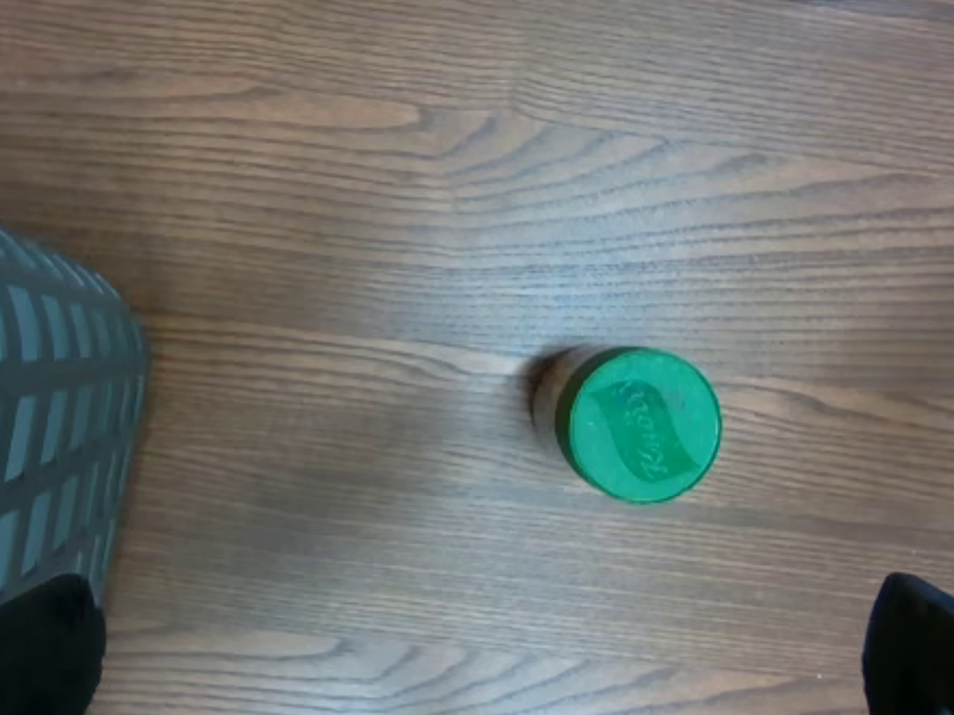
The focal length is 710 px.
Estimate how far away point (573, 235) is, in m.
0.372
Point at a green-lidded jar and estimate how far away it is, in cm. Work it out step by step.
Position in the image: (627, 410)
Endpoints: (627, 347), (627, 501)
Span in the image = 501 - 347 = 154 px
Actual span ≈ 6.4 cm
Distance = focal length × actual span / span in the image = 710 × 6.4 / 154 = 29.5 cm
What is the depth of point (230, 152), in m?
0.361
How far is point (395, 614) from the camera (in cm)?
37.6
